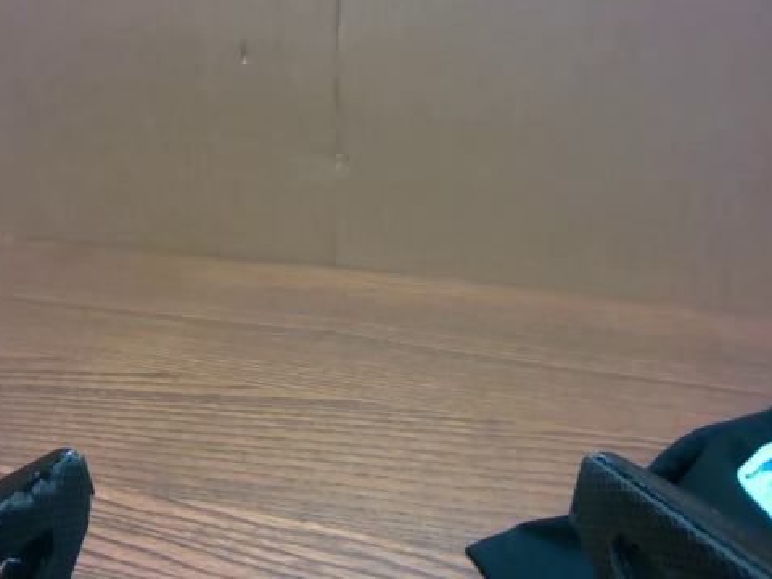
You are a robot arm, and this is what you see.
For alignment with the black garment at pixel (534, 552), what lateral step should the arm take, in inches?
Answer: Right 4.4 inches.
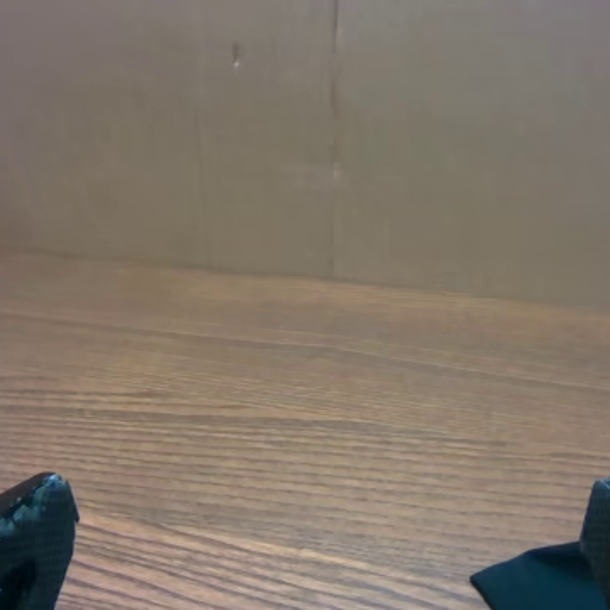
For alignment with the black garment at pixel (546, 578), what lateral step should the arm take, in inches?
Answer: Right 4.5 inches.
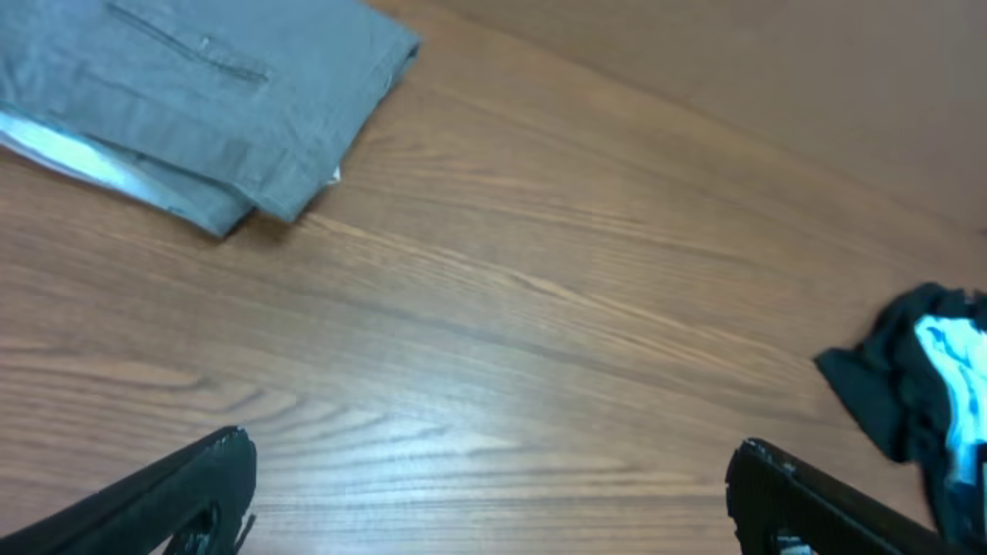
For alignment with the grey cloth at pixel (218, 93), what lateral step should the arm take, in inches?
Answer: Left 8.7 inches.
